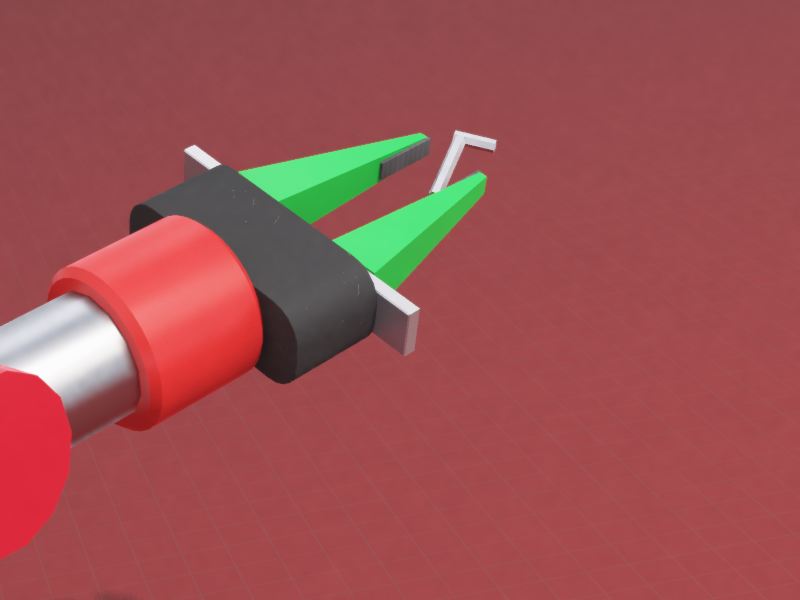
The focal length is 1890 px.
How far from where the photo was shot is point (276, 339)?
0.677 meters

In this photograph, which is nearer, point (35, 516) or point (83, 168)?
point (35, 516)

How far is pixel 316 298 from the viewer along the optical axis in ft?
2.211

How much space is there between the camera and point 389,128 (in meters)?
2.131

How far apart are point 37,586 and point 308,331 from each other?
524 mm

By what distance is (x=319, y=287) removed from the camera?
0.677 m

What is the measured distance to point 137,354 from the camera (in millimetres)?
645

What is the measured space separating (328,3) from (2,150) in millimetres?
867

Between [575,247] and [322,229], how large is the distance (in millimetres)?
244

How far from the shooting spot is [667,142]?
80.32 inches

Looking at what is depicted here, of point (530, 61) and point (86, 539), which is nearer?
point (86, 539)

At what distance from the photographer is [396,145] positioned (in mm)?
767

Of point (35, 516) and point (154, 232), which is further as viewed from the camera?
point (154, 232)

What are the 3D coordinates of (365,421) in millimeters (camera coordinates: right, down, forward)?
(-25, 87, 1353)

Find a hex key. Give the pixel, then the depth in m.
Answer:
(455, 153), 0.772 m

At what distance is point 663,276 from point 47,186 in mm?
680

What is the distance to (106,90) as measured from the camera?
2.347 m

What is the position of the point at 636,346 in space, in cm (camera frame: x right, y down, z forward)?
(18.5, 3.6, 147.6)
